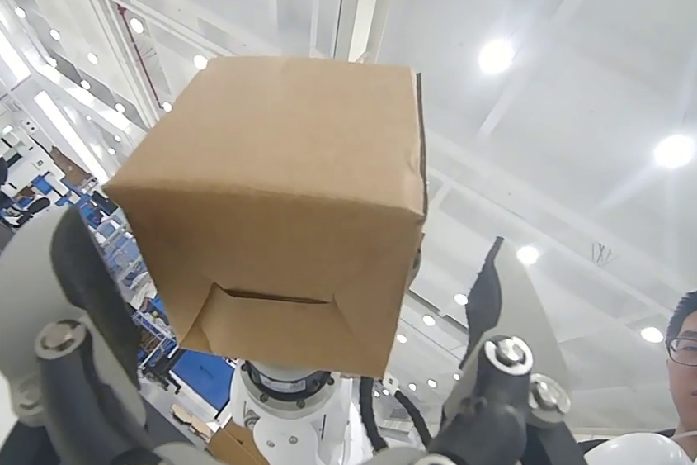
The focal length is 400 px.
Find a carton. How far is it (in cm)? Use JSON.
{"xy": [283, 196], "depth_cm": 8.9}
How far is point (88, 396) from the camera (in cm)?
7.0
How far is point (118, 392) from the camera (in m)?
0.075
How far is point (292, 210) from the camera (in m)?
0.090
